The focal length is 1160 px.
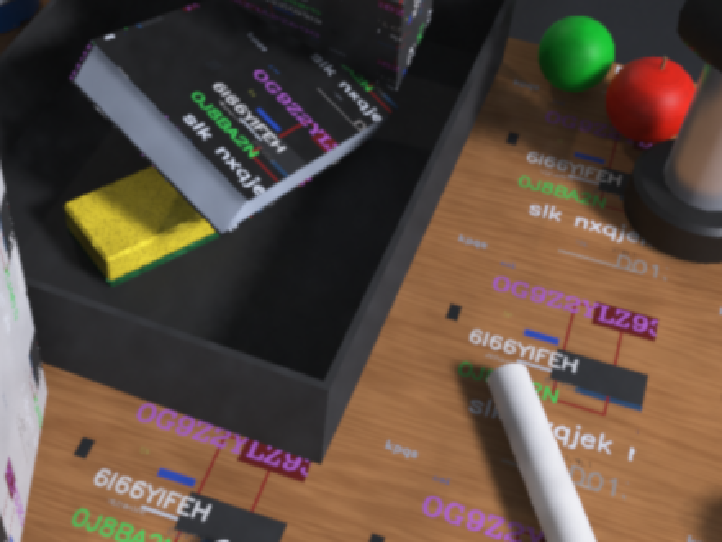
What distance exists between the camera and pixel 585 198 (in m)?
0.832

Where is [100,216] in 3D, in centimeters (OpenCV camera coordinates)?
(-16.8, -3.5, 74.1)

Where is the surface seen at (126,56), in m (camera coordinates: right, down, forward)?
(-0.140, -0.128, 0.688)

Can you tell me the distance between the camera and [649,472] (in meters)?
0.688

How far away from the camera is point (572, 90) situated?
891 millimetres

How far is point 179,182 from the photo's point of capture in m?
0.693

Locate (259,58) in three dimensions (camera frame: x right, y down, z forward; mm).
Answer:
(-67, -141, 768)

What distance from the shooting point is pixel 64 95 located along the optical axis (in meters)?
0.854

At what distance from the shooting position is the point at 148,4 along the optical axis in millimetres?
933

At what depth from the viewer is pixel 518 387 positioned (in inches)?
27.10

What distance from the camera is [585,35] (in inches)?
34.09

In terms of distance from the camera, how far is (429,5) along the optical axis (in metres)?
0.790
